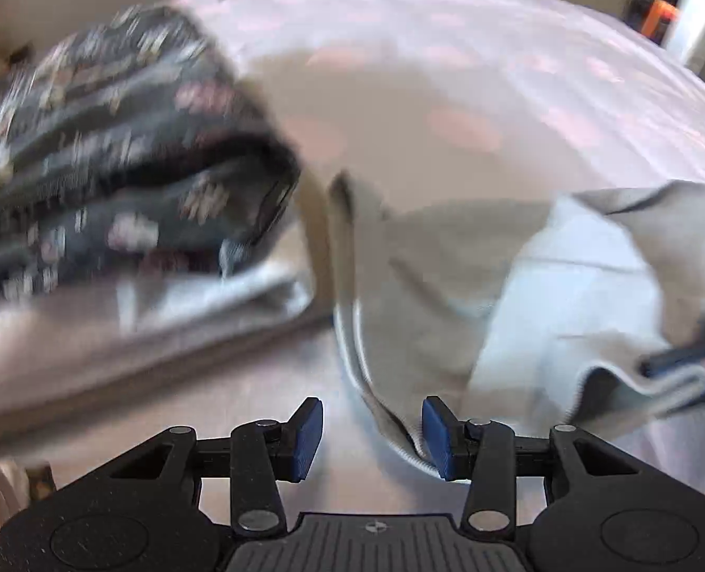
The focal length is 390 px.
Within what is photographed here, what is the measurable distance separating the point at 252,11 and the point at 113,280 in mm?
586

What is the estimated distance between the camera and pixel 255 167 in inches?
5.75

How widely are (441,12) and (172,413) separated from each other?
2.275 ft

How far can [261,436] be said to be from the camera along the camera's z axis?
0.309 ft

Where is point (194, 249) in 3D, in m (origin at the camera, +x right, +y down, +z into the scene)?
(-0.054, -0.013, 0.126)

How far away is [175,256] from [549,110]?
16.79 inches

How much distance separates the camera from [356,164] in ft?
0.964

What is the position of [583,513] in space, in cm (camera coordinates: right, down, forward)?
(4.2, 4.1, 5.3)

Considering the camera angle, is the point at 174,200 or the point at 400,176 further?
the point at 400,176

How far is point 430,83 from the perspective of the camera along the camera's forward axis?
1.240 ft

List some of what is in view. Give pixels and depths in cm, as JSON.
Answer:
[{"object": "pale blue-grey garment", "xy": [452, 288], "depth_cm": 20.4}]

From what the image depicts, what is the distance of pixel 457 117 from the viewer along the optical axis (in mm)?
344

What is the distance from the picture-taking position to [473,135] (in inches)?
13.01

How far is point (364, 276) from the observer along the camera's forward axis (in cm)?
18.8

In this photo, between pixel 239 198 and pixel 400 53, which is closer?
pixel 239 198

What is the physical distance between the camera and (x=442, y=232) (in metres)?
0.221

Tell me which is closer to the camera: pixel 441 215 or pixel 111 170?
pixel 111 170

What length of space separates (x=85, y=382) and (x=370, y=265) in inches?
5.96
